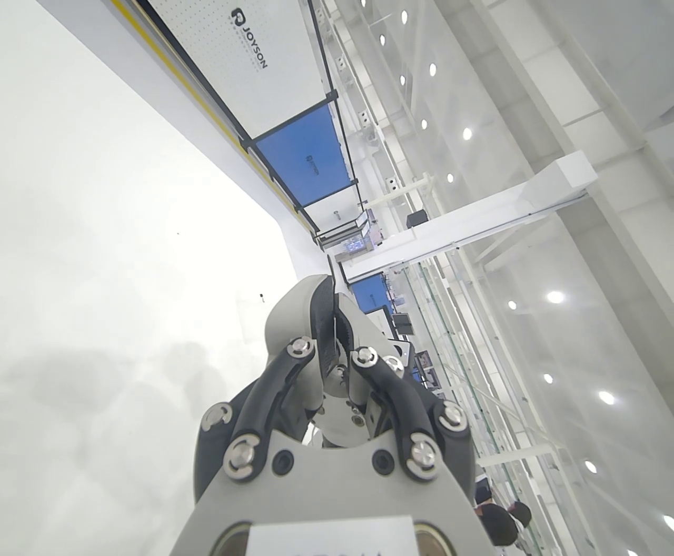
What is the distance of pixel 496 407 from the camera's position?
453.4 cm

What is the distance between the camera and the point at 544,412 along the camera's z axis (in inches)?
145.59

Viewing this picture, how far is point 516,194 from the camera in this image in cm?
269.7

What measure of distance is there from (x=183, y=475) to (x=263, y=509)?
248mm

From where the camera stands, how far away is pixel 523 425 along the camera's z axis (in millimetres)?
4101

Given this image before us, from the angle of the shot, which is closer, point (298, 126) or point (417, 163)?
point (298, 126)

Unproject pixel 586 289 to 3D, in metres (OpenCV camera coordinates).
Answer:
(2.835, 0.055, 2.576)

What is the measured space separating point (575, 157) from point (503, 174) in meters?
1.112

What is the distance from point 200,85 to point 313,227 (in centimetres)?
196.0

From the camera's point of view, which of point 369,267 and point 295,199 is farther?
point 369,267

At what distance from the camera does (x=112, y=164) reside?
254 millimetres

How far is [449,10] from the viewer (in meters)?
3.219

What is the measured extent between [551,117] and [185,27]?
3.125 metres

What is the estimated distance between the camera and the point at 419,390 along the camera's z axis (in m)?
0.078

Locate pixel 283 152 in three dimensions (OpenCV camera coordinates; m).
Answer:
(-0.408, -1.152, 2.052)

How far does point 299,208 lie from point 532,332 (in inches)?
154.35

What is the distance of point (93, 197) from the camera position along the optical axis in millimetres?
225

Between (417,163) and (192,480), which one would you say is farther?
(417,163)

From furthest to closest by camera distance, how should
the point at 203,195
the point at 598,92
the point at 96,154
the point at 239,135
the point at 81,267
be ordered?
the point at 598,92 → the point at 239,135 → the point at 203,195 → the point at 96,154 → the point at 81,267

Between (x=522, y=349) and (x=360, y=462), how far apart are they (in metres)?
5.085

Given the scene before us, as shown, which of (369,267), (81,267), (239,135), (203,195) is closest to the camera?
(81,267)

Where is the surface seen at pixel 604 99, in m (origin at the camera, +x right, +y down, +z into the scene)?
(2.529, -1.704, 2.149)

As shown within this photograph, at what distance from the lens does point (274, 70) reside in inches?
58.67
